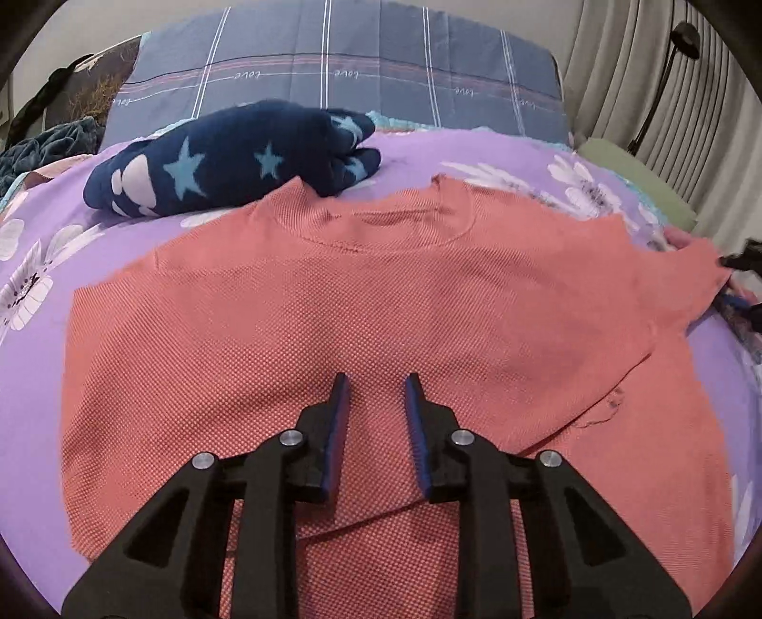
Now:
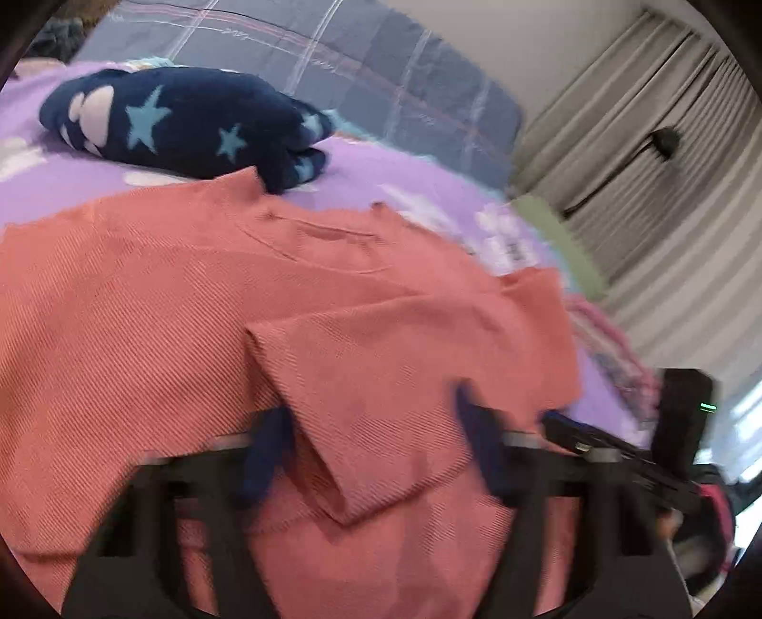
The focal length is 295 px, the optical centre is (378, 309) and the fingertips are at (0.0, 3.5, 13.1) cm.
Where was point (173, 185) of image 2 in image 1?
[225, 216]
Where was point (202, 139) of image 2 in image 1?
[243, 169]
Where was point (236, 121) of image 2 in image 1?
[267, 141]
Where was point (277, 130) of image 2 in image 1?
[312, 138]
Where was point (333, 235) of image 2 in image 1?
[397, 218]
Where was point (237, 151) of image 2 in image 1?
[278, 167]
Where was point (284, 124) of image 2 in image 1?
[316, 131]
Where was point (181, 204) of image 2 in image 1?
[236, 230]
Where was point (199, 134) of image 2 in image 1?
[238, 165]
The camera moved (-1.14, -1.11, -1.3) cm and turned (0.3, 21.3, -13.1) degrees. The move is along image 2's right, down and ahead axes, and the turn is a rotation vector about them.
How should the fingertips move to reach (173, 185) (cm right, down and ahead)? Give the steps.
In image 1: (225, 216)
Lens distortion: too large to triangulate
Estimated depth ≈ 13.3 cm
Right of the camera ≈ -12.3 cm
Down from the camera ≈ -7.4 cm
From the fingertips = (right, down, depth) - fingertips = (-12.3, -7.4, 13.3) - (0.0, 3.5, 13.1) = (-12.3, -10.9, 0.2) cm
Between the fingers? no
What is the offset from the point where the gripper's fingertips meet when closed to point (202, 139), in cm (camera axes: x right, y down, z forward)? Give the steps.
In image 1: (243, 169)
Lens distortion: too large to triangulate
Estimated depth ≈ 15.5 cm
Right of the camera ≈ -12.5 cm
Down from the camera ≈ -12.0 cm
From the fingertips = (right, down, depth) - fingertips = (-12.5, -12.0, 15.5) - (0.0, 3.5, 13.1) = (-12.5, -15.5, 2.4) cm
Between the fingers? no
